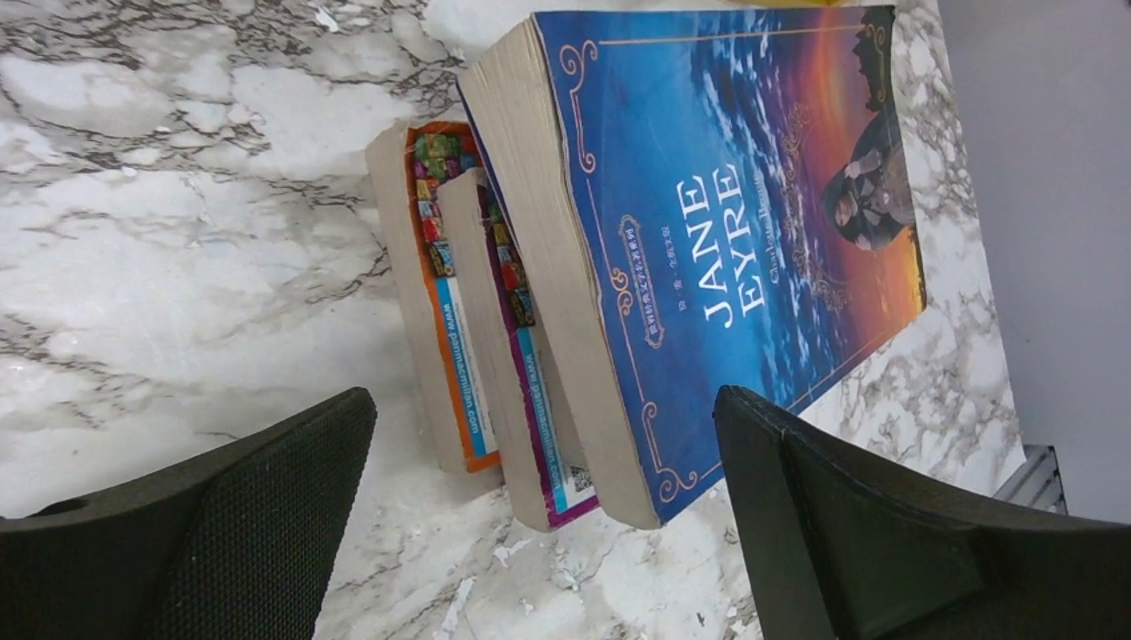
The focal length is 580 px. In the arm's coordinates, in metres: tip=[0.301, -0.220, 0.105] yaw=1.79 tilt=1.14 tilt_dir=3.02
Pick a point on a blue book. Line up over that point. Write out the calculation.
Blue book: at (688, 130)
Where the gripper would land: (405, 405)
Offset right in the image ≈ 0.045 m
Offset up in the image ≈ 0.083 m
Image right, in the arm's axes = (cos(yaw), sin(yaw)) = (cos(1.79), sin(1.79)) = (-0.217, 0.976)
Image up, in the arm's axes = (-sin(yaw), cos(yaw)) = (-0.976, -0.217)
Move = offset right · image right + offset up · image up = 0.045 · (-0.217, 0.976) + 0.083 · (-0.976, -0.217) = (-0.091, 0.026) m
Target = tip + move = (0.301, -0.220) + (-0.091, 0.026) = (0.210, -0.194) m
Length of the move = √((-0.091)² + 0.026²) = 0.095 m
Lined up already (within 0.02 m)? 0.095 ≥ 0.02, so no
